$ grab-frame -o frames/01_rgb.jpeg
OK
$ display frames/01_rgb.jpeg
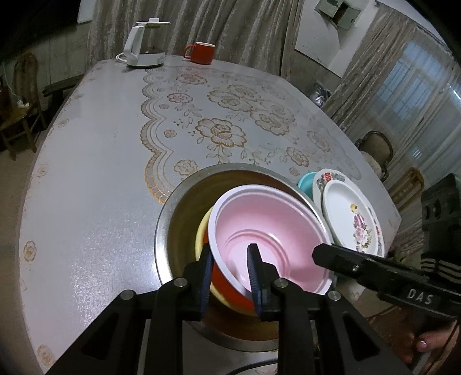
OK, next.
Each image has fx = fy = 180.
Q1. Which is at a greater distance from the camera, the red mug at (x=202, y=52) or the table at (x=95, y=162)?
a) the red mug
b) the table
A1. a) the red mug

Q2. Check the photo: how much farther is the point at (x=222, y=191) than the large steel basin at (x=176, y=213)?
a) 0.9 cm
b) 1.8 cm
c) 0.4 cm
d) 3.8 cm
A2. d) 3.8 cm

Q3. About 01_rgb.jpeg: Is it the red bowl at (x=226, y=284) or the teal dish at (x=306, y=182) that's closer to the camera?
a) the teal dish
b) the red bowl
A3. b) the red bowl

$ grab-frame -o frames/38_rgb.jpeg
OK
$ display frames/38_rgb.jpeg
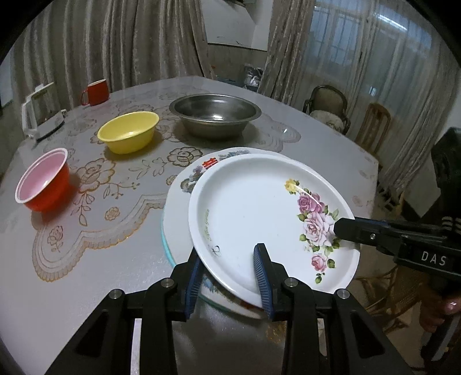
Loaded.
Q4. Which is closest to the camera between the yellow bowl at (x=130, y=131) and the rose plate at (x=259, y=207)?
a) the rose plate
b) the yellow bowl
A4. a) the rose plate

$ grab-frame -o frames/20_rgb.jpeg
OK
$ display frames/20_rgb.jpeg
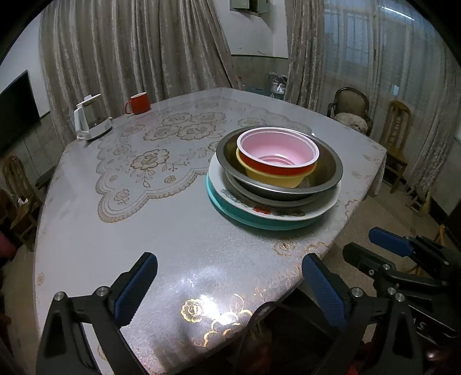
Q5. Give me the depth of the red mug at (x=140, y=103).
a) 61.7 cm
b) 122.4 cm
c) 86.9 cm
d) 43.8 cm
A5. a) 61.7 cm

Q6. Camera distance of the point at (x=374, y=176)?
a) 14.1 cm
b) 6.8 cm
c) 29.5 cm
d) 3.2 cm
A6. c) 29.5 cm

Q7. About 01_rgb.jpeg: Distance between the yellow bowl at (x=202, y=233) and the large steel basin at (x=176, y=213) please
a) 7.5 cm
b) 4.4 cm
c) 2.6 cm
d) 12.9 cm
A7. c) 2.6 cm

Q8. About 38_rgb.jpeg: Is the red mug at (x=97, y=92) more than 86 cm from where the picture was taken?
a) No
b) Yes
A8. a) No

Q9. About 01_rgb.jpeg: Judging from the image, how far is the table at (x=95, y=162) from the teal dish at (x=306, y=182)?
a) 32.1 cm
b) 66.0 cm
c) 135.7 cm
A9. a) 32.1 cm

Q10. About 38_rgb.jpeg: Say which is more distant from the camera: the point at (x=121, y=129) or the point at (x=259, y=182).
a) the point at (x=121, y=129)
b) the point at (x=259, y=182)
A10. a) the point at (x=121, y=129)

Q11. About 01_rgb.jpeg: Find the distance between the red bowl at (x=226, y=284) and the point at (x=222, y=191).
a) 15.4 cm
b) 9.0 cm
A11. b) 9.0 cm

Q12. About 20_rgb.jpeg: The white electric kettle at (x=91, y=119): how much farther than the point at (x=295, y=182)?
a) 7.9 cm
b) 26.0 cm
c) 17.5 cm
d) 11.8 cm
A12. b) 26.0 cm

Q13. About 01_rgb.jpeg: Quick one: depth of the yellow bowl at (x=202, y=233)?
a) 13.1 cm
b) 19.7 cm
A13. a) 13.1 cm

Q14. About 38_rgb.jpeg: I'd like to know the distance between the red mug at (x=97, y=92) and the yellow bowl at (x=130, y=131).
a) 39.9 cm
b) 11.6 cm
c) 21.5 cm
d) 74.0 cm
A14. a) 39.9 cm

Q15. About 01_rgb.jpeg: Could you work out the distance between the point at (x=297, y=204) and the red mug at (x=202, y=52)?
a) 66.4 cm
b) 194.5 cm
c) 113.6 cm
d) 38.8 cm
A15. a) 66.4 cm

